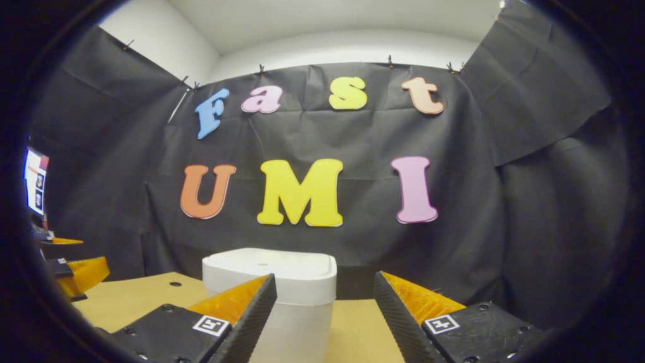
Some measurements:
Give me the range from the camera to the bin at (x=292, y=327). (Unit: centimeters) 23.1 cm.
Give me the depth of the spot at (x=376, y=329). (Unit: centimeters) 42.6 cm.
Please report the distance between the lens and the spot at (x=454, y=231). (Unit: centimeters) 65.9 cm.
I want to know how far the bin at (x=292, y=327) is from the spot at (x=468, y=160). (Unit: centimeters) 91.2 cm.
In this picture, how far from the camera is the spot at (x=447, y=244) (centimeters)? 65.4 cm.
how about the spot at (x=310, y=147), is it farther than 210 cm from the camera No.
